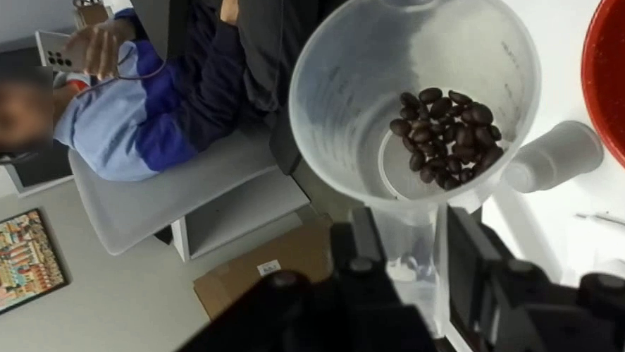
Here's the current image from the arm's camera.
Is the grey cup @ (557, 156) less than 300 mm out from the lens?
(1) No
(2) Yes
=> 1
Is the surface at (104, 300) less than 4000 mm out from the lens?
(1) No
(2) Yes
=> 2
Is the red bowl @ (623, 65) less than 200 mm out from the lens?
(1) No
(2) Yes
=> 1
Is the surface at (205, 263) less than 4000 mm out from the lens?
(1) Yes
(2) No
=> 1
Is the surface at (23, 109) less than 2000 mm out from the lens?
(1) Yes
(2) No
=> 1
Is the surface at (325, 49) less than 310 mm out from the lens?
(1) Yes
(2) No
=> 1
